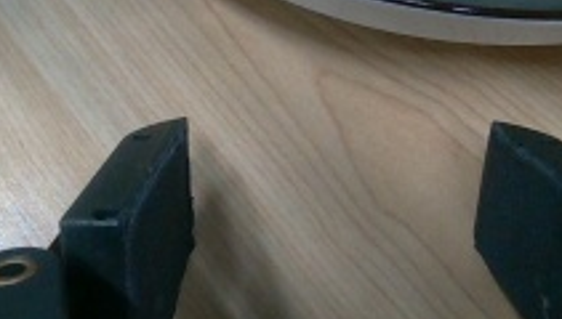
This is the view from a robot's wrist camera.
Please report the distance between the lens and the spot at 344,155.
116 mm.
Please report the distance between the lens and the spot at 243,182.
113 mm.
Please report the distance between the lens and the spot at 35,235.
108 mm.
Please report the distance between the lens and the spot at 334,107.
121 mm.
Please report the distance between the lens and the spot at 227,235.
108 mm.
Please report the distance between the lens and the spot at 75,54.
128 mm.
